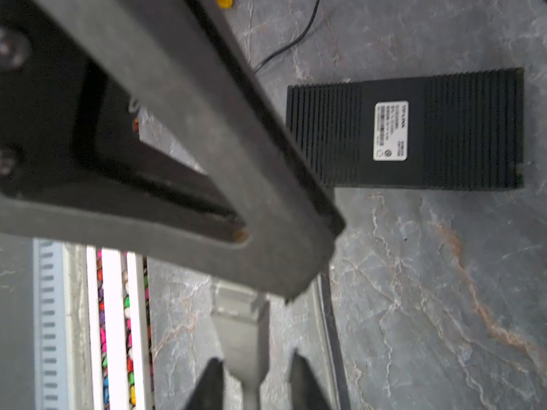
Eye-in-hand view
To line the black switch up horizontally with the grey plug in the image, which way should it not slide, left or right?
right
Someone says the black switch is nearer to the camera than the grey plug. Are they right?
no
Always grabbing the rightmost remaining item in view, which of the black switch or the grey plug gets picked second?
the grey plug
Towing the grey plug and the black switch away from the lens together, is the grey plug the trailing one?
yes
